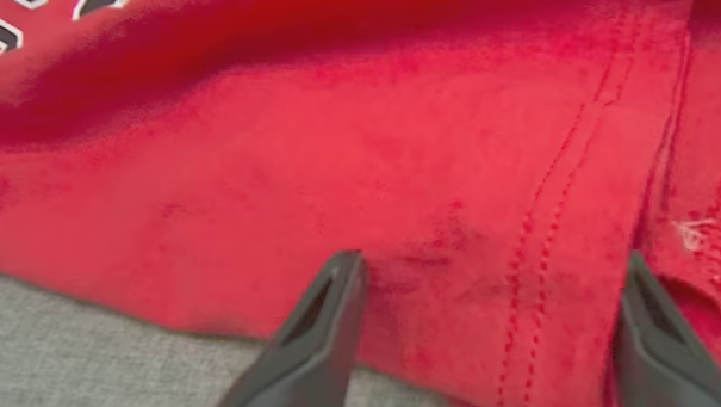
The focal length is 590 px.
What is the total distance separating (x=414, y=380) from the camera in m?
0.115

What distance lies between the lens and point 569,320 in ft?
0.308

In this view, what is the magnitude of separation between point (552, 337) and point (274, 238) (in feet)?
0.223

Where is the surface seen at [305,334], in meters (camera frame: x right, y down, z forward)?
(-0.008, 0.019, 0.089)

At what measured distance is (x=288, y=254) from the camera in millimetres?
135

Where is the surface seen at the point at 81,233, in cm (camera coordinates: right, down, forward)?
(-7.0, 0.8, 16.3)

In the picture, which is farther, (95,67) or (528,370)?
(95,67)

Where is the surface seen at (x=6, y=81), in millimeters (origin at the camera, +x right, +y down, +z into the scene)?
(-93, -32, 172)

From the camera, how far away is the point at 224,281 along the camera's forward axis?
13.9cm

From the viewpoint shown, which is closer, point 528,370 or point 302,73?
point 528,370

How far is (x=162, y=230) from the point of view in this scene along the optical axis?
15.2cm

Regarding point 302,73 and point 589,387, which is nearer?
point 589,387

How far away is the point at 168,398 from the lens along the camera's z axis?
138 millimetres

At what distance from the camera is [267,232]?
139 millimetres

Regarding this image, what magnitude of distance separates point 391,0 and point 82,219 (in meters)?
0.098

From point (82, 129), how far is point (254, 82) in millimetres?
53

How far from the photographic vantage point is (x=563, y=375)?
94 millimetres

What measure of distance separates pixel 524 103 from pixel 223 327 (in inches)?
3.34

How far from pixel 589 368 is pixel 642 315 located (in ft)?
0.045

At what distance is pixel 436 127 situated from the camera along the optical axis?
138 mm

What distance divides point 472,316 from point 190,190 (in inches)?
3.22
